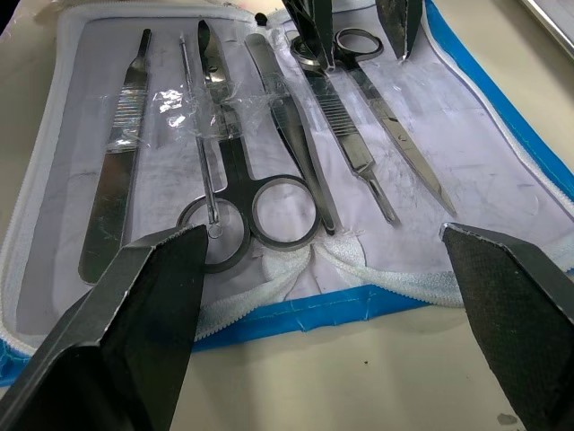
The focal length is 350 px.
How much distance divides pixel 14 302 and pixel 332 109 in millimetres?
118

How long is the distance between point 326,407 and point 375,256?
40 millimetres

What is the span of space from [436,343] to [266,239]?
52 millimetres

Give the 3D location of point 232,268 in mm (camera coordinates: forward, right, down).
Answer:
(99, -15, 16)

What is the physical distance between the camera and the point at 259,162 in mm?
120

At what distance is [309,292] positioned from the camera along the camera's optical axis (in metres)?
0.096

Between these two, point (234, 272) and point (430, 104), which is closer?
point (234, 272)

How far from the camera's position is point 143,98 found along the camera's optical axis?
14.1 cm

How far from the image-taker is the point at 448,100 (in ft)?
0.439

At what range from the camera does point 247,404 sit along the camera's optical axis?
0.266ft

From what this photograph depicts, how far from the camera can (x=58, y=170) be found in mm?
121

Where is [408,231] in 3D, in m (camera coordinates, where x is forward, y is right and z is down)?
(0.103, 0.035, 0.006)

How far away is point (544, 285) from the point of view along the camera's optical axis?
64mm

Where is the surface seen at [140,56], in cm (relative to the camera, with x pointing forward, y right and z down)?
(15.8, -6.6, -6.9)

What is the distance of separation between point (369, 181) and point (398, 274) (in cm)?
3.3

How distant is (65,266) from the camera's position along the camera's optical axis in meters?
0.099

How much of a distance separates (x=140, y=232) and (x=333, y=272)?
0.191ft

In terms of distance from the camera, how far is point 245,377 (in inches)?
3.31

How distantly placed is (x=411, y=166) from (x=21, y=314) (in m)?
0.121

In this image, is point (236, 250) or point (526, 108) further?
point (526, 108)

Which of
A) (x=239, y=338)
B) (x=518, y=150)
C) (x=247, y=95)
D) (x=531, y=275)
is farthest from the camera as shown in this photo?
(x=247, y=95)

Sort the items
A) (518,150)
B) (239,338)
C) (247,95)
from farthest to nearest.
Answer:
1. (247,95)
2. (518,150)
3. (239,338)

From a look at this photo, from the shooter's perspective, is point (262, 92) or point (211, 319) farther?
point (262, 92)
